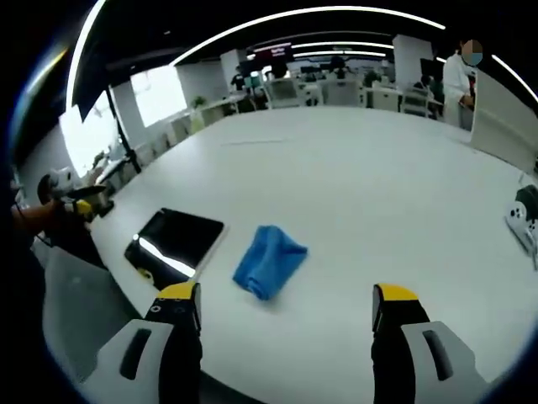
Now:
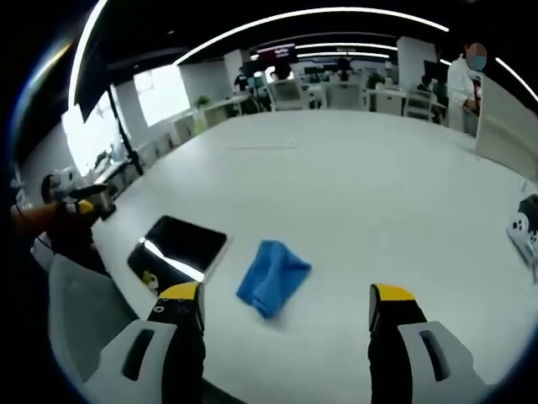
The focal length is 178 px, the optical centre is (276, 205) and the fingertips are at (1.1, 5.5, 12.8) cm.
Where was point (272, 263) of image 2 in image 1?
[269, 247]
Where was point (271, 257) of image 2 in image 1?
[268, 241]
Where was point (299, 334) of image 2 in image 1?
[297, 317]
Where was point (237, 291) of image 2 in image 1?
[233, 275]
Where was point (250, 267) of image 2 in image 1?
[246, 251]
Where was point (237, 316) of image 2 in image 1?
[233, 300]
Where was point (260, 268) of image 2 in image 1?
[256, 253]
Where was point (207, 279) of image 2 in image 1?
[203, 266]
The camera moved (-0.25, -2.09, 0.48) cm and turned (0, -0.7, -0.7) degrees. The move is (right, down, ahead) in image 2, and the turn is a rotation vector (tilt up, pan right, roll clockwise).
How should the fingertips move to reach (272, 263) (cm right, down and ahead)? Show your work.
Match in image 1: (269, 247)
Lens distortion: too large to triangulate
Estimated depth ≈ 21.4 cm
Right of the camera ≈ -0.5 cm
Down from the camera ≈ 7.2 cm
From the fingertips = (right, down, depth) − fingertips = (-0.5, 7.2, 21.4) − (1.1, 5.5, 12.8) = (-1.6, 1.7, 8.6) cm
Is that point where the fingertips would close? no
